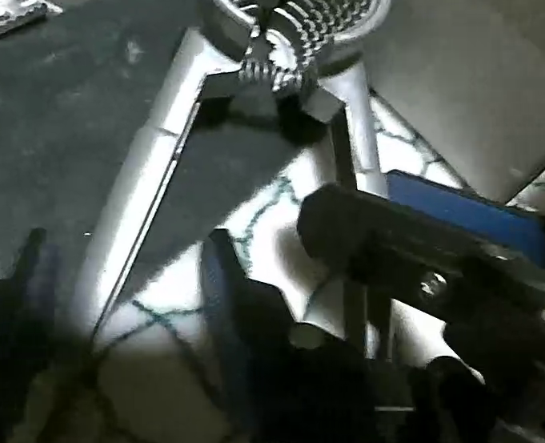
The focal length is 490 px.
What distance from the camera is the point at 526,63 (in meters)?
0.115

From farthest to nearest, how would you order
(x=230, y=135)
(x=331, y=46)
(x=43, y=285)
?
1. (x=230, y=135)
2. (x=331, y=46)
3. (x=43, y=285)

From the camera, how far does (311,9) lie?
5.14 inches

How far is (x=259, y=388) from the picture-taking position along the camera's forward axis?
0.082 meters

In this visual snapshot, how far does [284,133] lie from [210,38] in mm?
43

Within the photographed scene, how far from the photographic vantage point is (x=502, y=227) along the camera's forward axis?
12.5 cm

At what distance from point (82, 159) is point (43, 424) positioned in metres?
0.074

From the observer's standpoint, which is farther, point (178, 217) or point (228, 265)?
point (178, 217)

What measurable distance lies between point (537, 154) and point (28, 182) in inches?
5.74

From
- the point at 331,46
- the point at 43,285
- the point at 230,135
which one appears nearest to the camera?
the point at 43,285

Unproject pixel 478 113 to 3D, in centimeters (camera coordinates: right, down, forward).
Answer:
(6.4, -2.8, 13.8)

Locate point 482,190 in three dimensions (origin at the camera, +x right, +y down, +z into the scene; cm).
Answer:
(7.1, -0.7, 15.5)

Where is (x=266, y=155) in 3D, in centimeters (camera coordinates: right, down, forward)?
(-0.2, -1.9, 14.7)

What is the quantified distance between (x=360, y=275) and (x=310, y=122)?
0.212 ft

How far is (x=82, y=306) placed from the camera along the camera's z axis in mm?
105

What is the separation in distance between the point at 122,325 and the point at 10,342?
42 mm

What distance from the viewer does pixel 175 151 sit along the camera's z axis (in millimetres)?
113

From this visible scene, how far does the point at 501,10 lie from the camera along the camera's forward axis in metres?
0.110

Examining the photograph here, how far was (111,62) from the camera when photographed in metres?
0.146

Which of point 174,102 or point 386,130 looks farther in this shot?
point 386,130

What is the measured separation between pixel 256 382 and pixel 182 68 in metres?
0.077

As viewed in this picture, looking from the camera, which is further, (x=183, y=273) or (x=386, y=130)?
(x=386, y=130)

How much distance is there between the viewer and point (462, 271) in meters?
0.088
